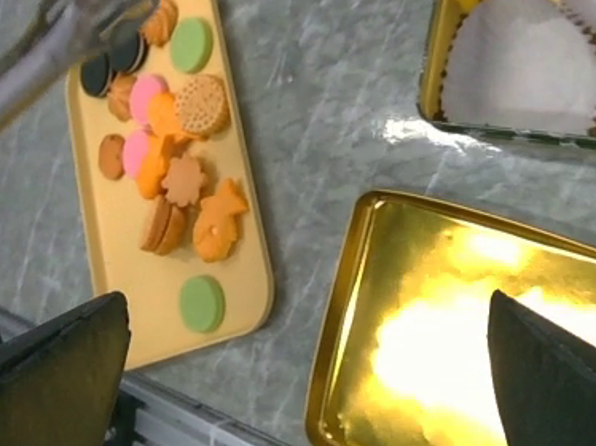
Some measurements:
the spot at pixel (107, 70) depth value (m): 0.583
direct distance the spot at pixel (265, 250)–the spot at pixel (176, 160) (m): 0.118
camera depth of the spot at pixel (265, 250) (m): 0.443
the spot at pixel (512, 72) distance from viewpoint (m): 0.327
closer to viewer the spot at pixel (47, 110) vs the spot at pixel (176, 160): spot at pixel (176, 160)
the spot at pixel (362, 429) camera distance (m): 0.391
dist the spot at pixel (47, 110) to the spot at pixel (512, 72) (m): 0.527
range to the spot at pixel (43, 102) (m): 0.692
